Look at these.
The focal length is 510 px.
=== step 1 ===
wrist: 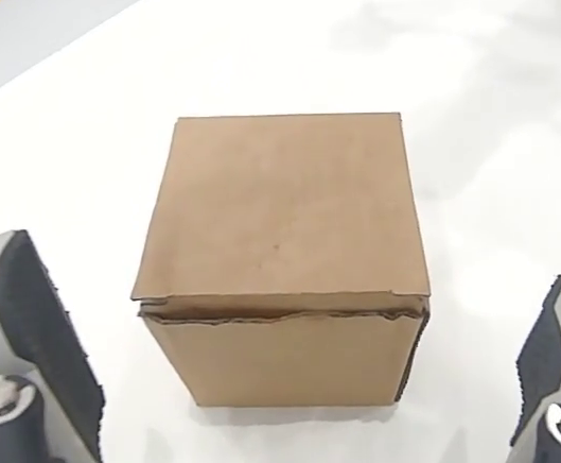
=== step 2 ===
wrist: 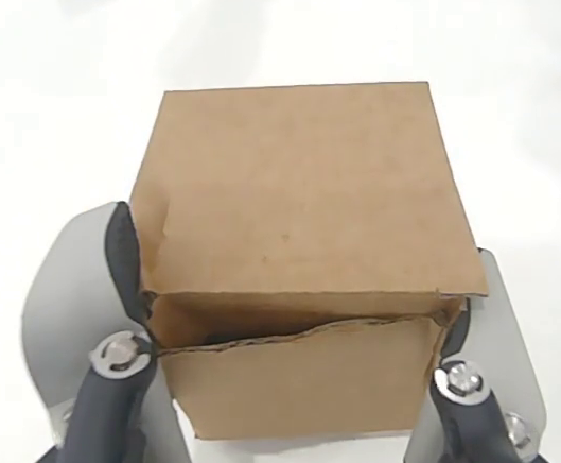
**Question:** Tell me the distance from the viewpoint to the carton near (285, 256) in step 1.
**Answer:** Maybe 14.2 cm.

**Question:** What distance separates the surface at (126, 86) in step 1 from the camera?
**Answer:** Approximately 33.4 cm.

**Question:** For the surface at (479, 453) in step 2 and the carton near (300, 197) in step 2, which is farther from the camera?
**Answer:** The carton near (300, 197) in step 2 is the farther one.

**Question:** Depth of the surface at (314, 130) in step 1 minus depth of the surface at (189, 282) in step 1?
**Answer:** 3.5 cm farther.

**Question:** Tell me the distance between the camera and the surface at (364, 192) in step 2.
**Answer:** Depth: 12.4 cm.

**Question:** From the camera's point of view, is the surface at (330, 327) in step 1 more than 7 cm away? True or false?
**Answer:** true

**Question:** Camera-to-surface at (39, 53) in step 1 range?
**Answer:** Looks like 151.6 cm.

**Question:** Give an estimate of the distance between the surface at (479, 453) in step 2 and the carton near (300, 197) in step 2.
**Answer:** The distance is about 7.0 cm.

